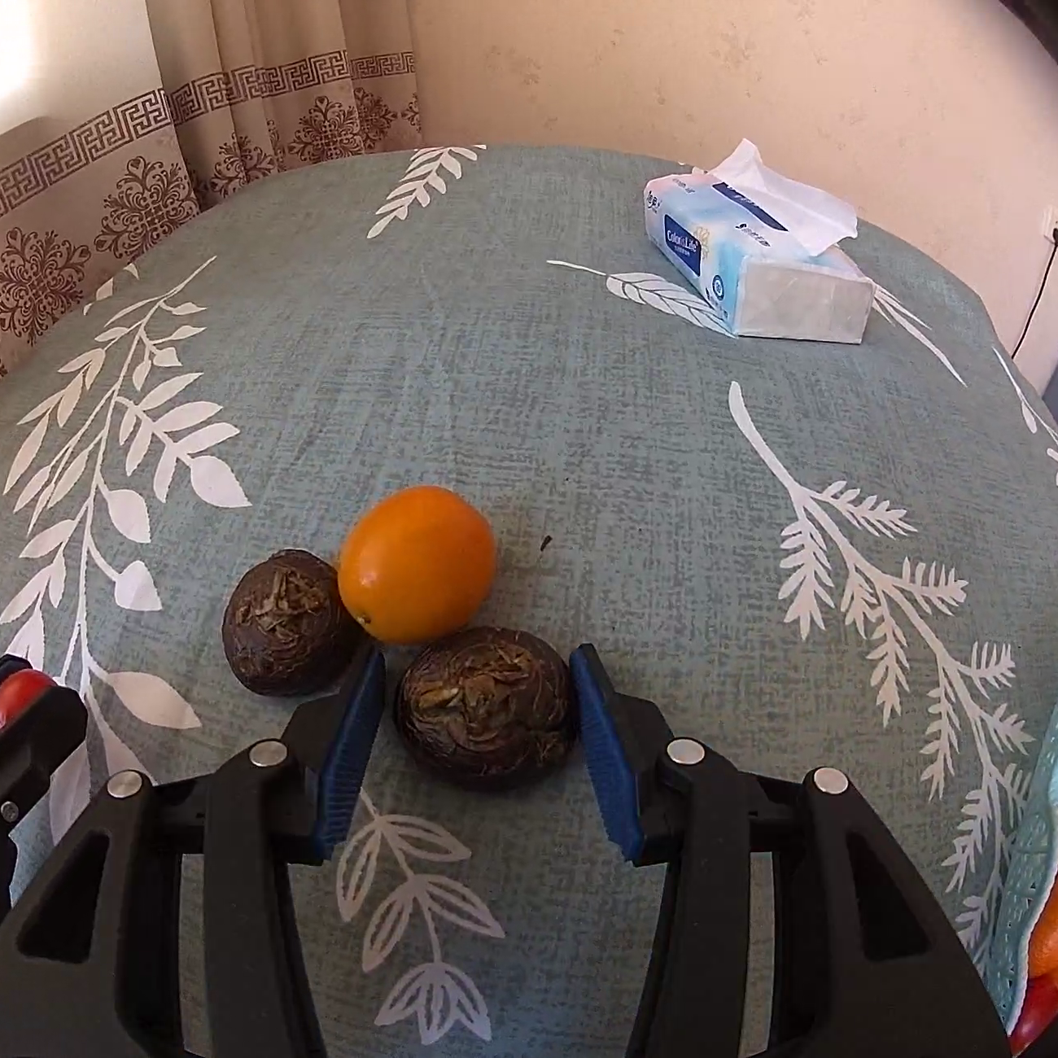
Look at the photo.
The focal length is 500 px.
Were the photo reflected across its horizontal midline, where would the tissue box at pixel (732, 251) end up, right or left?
right

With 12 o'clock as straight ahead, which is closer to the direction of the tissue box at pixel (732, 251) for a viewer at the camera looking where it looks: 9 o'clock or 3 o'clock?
3 o'clock

